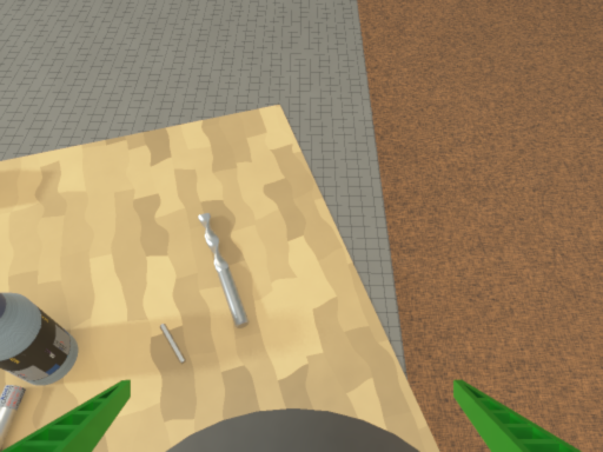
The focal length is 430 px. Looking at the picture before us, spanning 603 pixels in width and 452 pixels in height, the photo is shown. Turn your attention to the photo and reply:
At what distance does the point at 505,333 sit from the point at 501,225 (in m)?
0.32

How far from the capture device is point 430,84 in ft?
5.05

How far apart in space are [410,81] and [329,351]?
1.39 meters

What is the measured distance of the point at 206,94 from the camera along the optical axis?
0.54m

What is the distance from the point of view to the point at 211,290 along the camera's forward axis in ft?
1.27

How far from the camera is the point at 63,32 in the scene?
608 millimetres

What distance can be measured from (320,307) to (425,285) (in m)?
0.77

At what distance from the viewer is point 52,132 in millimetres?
497

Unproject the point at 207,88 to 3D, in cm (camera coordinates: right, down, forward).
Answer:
(-11.9, -17.5, 54.7)

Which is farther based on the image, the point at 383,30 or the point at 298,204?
the point at 383,30

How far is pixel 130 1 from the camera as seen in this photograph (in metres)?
0.66

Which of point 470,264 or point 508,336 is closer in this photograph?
point 508,336

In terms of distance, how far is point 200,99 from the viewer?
0.54m

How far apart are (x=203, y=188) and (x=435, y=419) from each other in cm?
74.9

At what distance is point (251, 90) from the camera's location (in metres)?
0.55

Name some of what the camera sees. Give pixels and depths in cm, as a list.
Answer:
- bottle (33, 343): 29.5 cm

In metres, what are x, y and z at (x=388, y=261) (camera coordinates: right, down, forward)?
(0.083, 0.034, 0.412)

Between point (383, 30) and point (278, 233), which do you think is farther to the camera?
point (383, 30)
